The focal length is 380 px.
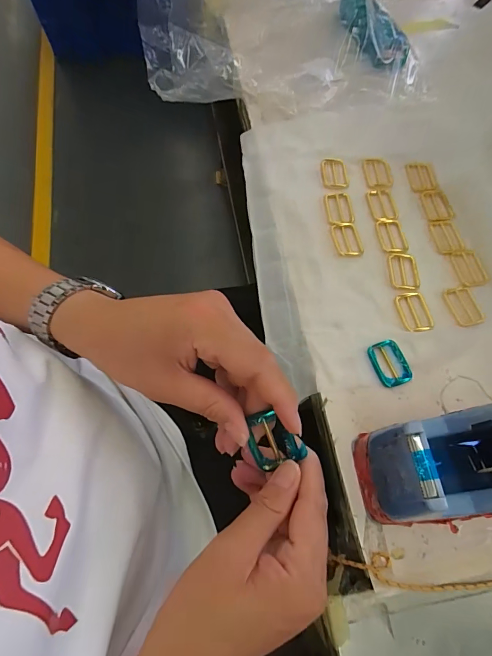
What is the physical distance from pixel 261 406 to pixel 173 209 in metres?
2.361

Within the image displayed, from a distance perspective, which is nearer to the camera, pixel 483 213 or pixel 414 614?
pixel 414 614

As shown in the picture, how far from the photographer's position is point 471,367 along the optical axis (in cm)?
35.6

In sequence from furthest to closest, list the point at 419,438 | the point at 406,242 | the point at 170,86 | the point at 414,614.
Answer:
the point at 170,86
the point at 406,242
the point at 414,614
the point at 419,438

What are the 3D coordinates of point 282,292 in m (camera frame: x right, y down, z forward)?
(0.040, -0.037, 0.405)

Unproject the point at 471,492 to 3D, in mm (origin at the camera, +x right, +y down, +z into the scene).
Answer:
(162, 118, 261)

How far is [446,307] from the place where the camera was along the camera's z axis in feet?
1.264

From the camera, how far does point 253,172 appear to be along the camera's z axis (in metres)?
0.473

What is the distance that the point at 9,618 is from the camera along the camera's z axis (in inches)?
6.61

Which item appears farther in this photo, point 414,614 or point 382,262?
point 382,262

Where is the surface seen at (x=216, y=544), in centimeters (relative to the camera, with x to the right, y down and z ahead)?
(-1.7, 12.7, 21.7)

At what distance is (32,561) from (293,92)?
55.2cm

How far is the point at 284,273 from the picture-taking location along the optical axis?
412 millimetres

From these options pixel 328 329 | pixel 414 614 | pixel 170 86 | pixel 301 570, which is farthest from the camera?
pixel 170 86

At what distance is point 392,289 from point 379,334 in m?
0.057

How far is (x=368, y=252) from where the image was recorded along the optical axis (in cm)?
41.2

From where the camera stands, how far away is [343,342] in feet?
1.206

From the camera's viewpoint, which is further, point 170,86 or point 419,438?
point 170,86

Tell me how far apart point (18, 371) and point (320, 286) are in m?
0.283

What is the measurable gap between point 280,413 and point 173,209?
2.354 m

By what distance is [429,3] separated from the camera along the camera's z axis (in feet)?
2.056

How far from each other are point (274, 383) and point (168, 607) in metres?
0.135

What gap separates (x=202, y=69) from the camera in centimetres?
44.4
